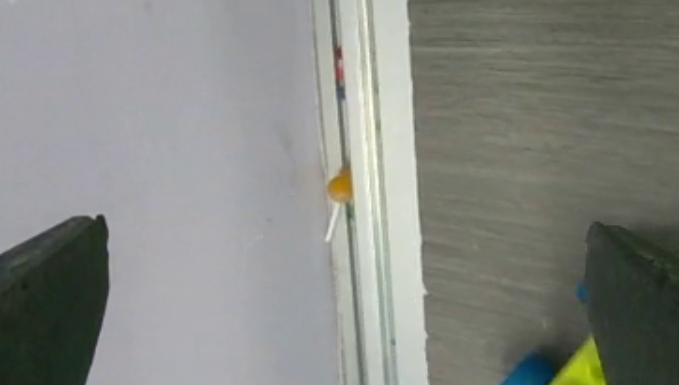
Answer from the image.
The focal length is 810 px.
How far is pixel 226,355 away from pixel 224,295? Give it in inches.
~1.2 in
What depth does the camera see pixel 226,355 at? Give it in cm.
~39.0 cm
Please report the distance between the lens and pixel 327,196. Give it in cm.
~42.4 cm
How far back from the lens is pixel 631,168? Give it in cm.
~27.4 cm
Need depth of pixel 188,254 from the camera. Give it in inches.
~14.2 in
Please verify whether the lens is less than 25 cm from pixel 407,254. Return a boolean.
false
